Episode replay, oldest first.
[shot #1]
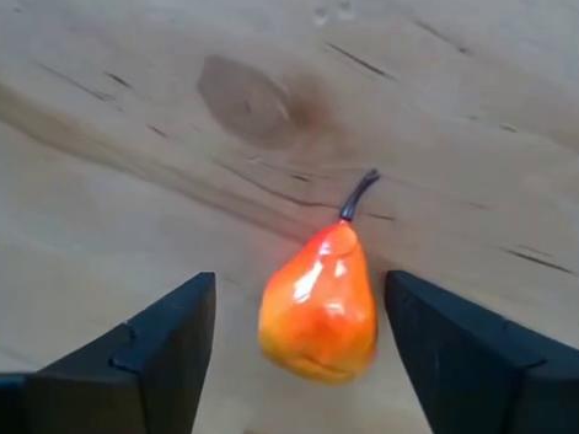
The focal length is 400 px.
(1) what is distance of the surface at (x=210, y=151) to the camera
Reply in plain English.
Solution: The depth is 4.2 in.
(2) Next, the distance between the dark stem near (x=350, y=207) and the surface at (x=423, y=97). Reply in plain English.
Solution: Around 1.3 in.
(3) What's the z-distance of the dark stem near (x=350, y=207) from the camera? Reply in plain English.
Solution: 4.2 in from the camera.
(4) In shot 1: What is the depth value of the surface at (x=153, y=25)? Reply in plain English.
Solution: Its depth is about 3.9 in.
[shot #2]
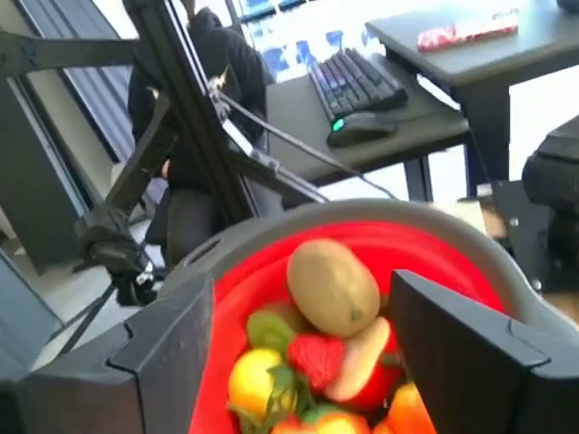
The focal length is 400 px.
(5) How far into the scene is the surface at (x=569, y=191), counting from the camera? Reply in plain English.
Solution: It's 15.2 in away.
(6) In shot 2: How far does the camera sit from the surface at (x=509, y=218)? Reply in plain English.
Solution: The camera is 20.9 in from the surface at (x=509, y=218).
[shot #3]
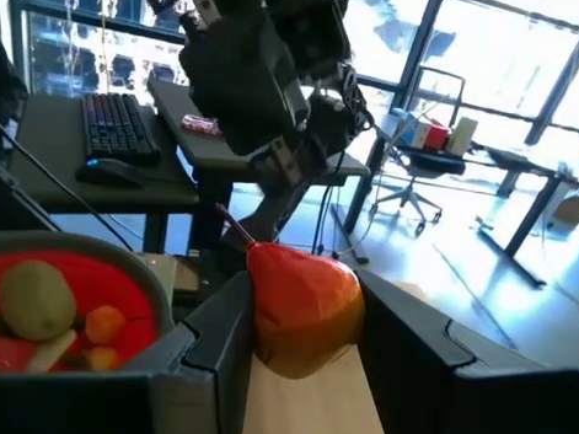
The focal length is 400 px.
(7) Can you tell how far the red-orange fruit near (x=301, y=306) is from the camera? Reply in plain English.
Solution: Somewhere near 3.4 in.
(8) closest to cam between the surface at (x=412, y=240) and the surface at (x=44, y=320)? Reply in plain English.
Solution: Pretty sure it's the surface at (x=44, y=320).
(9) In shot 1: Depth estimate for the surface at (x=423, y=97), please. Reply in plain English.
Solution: That's 3.8 in.
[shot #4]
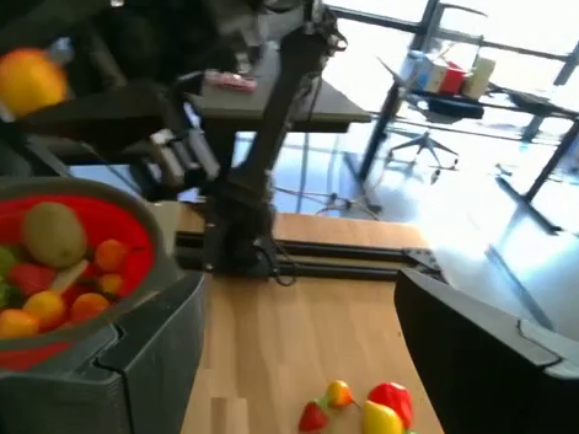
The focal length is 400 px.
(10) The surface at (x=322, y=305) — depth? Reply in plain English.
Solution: Estimated at 25.6 in.
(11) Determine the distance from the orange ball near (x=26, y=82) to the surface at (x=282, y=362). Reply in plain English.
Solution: approx 18.4 in
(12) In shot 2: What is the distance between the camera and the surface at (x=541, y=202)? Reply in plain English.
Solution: That's 16.5 in.
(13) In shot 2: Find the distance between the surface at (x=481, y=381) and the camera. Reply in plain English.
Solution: Approximately 2.8 in.
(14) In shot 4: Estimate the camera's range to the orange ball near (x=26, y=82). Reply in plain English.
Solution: Depth: 6.8 in.
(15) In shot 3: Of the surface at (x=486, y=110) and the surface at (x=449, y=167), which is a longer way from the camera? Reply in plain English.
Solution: It's the surface at (x=486, y=110).
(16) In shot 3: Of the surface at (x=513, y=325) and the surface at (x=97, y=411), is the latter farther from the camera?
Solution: No
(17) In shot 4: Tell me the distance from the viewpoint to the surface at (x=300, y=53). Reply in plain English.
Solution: It's roughly 21.5 in from the lens.
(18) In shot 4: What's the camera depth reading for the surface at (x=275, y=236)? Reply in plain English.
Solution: Looks like 30.1 in.
